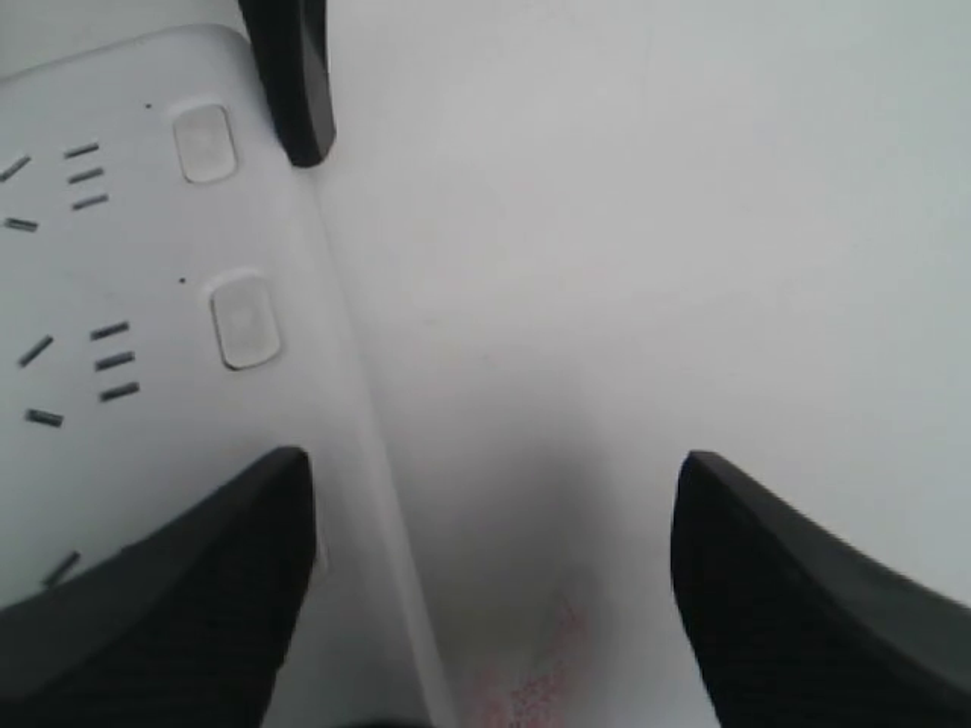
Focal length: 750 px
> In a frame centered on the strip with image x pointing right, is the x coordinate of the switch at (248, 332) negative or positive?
Positive
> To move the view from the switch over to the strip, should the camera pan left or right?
Left
